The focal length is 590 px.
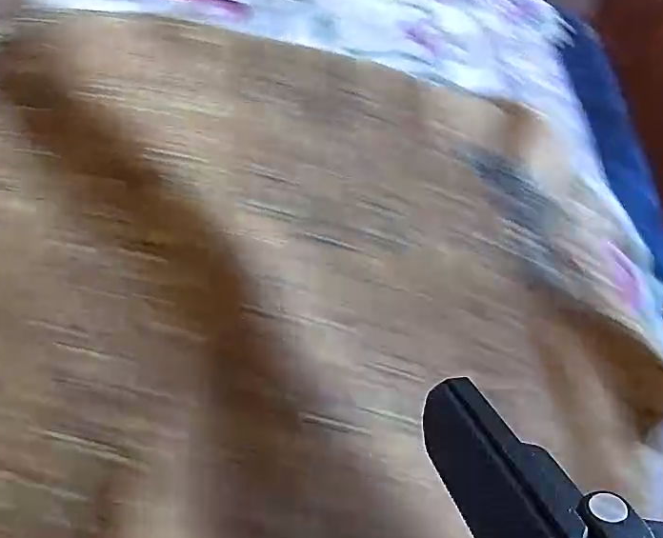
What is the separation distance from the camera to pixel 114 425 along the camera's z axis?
11.5cm

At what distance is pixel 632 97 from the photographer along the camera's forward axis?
4.637ft

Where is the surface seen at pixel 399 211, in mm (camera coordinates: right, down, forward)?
(22, -17, 186)

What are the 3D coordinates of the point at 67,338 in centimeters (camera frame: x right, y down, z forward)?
(-5.9, 1.7, 12.4)

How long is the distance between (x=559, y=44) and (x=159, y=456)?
3.603 ft

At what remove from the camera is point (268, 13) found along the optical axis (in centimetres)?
74.8

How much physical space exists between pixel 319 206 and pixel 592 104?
0.85 meters

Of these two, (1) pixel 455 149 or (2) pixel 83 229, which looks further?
(1) pixel 455 149

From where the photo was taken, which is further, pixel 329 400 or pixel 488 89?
pixel 488 89

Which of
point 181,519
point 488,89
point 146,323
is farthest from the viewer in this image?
point 488,89

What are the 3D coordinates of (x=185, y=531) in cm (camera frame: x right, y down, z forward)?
(-2.6, 5.2, 10.6)

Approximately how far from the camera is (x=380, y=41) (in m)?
0.78

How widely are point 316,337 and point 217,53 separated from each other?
12.6 centimetres

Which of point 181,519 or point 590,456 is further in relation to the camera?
point 590,456

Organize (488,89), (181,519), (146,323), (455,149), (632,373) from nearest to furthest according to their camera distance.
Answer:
(181,519), (146,323), (632,373), (455,149), (488,89)

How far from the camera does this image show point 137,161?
0.520 feet

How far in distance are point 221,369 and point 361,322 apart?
4.0 cm

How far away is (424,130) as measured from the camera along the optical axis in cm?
22.0

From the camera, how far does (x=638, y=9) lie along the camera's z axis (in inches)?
55.43

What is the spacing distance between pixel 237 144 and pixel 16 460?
4.51 inches

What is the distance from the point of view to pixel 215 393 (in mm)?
127

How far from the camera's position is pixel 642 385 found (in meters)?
0.17

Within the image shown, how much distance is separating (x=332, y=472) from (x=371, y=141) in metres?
0.12
